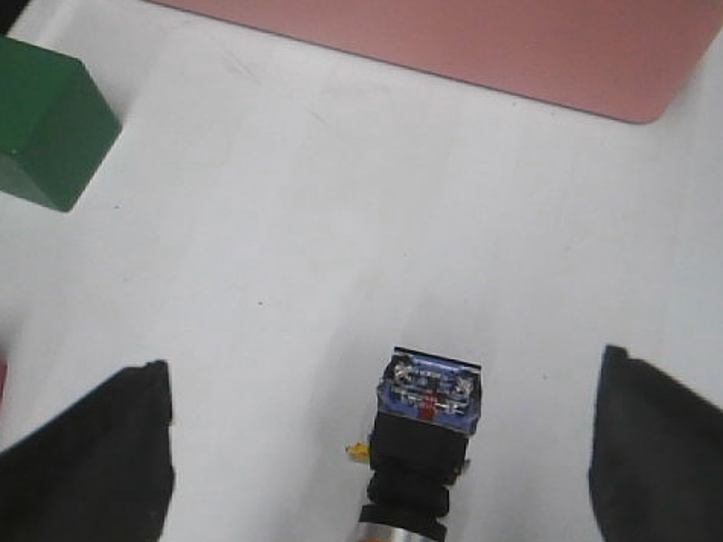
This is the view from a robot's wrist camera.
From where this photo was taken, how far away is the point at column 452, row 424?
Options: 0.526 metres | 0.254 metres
0.254 metres
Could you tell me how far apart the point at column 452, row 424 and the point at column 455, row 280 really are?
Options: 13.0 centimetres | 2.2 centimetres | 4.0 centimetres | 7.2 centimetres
7.2 centimetres
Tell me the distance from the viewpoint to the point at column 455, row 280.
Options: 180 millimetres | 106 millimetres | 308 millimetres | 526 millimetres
308 millimetres
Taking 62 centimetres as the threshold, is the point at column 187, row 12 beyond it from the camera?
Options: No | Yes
No
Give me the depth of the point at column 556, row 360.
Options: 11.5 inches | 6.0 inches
11.5 inches
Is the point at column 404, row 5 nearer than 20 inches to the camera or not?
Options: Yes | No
Yes
